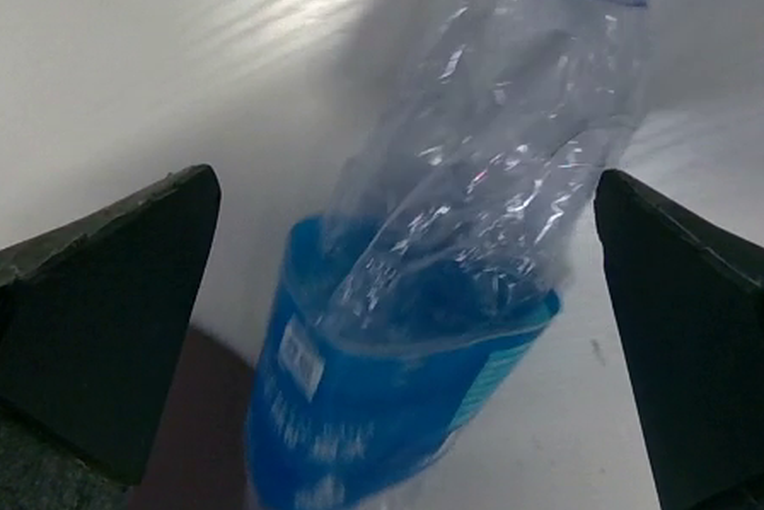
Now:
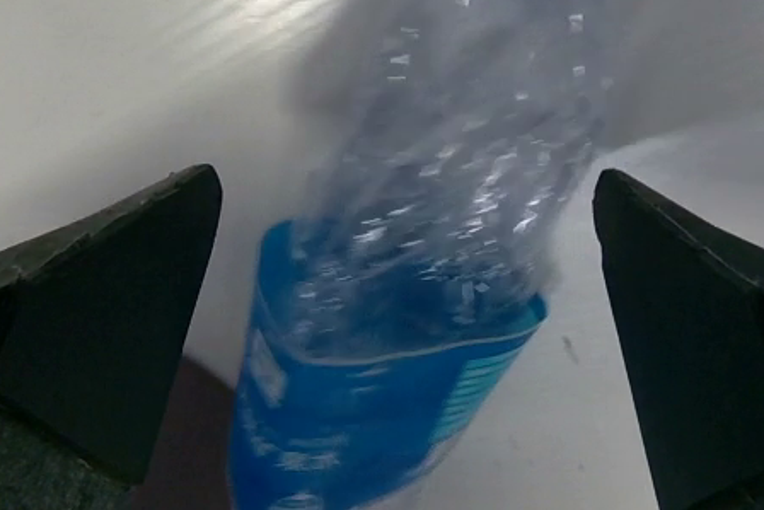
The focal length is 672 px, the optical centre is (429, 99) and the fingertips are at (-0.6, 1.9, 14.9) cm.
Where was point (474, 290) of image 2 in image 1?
[500, 284]
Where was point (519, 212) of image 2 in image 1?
[547, 210]
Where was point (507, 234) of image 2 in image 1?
[534, 231]
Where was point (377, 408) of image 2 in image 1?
[404, 399]
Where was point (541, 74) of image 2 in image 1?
[583, 82]
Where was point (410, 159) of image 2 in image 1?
[453, 159]
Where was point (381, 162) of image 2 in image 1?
[423, 162]
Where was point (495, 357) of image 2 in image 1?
[512, 349]
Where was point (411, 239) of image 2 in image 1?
[451, 235]
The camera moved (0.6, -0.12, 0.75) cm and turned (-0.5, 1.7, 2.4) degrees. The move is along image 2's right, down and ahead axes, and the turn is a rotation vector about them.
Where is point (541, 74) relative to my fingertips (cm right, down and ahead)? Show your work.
Same point in image 1: (583, 82)
Lens distortion: small
With the camera's turn undone = (583, 82) rotated by (0.5, -1.7, -2.4) degrees = (561, 70)
Parallax in x = 561 - 541 = 20 px
Pixels from centre = 561 - 429 = 132 px
Depth = (focal length × move right - pixels from centre × move ahead) / parallax = (672 × 0.6 - 132 × 0.75) / 20 = (403.2 - 99) / 20 = 304.2 / 20 = 15.2 cm
Right of the camera = (x - centre x) × depth / focal length = (541 - 429) × 15.2 / 672 = 2.5 cm
Down from the camera = (y - centre y) × depth / focal length = (74 - 99) × 15.2 / 672 = -0.6 cm
From the fingertips = (right, down, depth) - fingertips = (2.5, -0.6, 15.2) - (-0.6, 1.9, 14.9) = (3.1, -2.5, 0.3) cm
Would the fingertips close on that exact spot? no
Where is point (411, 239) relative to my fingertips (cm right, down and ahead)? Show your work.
Same point in image 1: (451, 235)
Lens distortion: small
With the camera's turn undone = (451, 235) rotated by (0.5, -1.7, -2.4) degrees = (437, 228)
Parallax in x = 437 - 411 = 26 px
Pixels from centre = 437 - 429 = 8 px
Depth = (focal length × move right - pixels from centre × move ahead) / parallax = (672 × 0.6 - 8 × 0.75) / 26 = (403.2 - 6) / 26 = 397.2 / 26 = 15.3 cm
Right of the camera = (x - centre x) × depth / focal length = (411 - 429) × 15.3 / 672 = -0.4 cm
Down from the camera = (y - centre y) × depth / focal length = (239 - 99) × 15.3 / 672 = 3.2 cm
From the fingertips = (right, down, depth) - fingertips = (-0.4, 3.2, 15.3) - (-0.6, 1.9, 14.9) = (0.2, 1.3, 0.4) cm
Would the fingertips close on that exact spot? maybe
